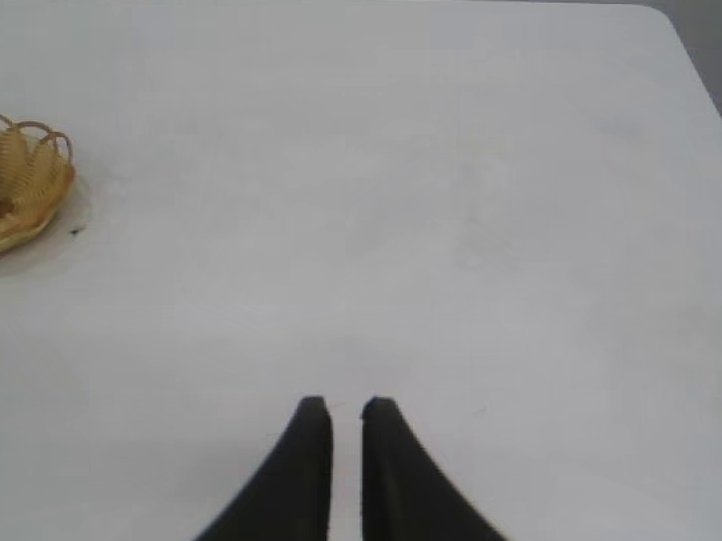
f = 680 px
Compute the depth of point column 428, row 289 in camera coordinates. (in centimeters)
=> 41.8
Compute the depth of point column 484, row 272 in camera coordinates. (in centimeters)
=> 42.7
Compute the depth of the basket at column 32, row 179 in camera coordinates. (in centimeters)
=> 43.6
